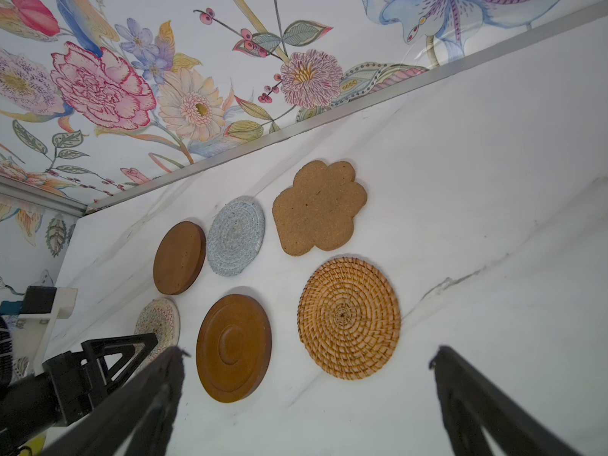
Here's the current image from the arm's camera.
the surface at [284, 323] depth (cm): 29.3
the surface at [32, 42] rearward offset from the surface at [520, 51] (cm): 6.2
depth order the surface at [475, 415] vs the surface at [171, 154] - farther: surface at [171, 154]
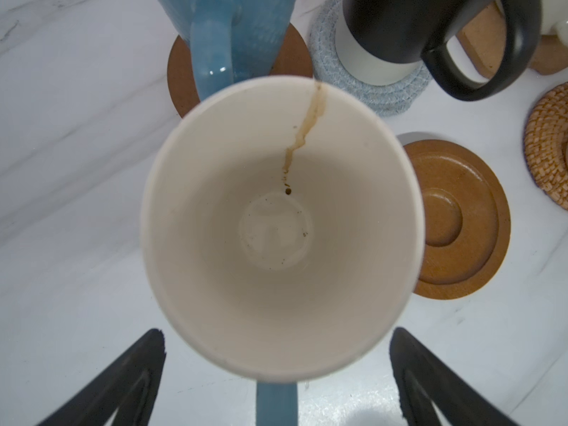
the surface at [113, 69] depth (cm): 18.0
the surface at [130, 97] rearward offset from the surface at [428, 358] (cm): 10.1
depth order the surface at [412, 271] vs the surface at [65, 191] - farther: surface at [65, 191]
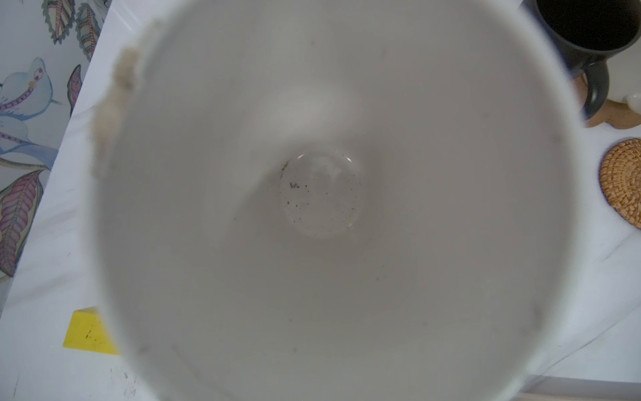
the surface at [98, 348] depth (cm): 21.0
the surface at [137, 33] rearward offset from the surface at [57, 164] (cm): 4.4
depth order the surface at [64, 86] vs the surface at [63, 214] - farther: surface at [64, 86]
